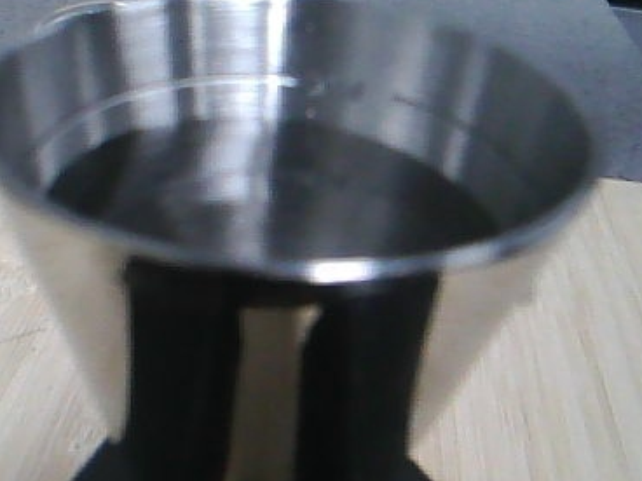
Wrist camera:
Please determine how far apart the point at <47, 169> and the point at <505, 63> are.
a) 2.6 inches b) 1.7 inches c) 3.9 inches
b
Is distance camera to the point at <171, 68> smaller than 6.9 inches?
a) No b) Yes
b
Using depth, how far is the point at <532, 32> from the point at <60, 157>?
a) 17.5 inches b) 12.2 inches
a
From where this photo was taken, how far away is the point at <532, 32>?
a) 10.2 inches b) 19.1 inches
b
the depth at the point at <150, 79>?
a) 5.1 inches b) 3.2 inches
b
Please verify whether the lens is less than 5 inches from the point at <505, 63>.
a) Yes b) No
a
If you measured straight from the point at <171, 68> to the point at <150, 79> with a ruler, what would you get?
0.1 inches
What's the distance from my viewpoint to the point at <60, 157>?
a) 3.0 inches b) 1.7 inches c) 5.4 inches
a
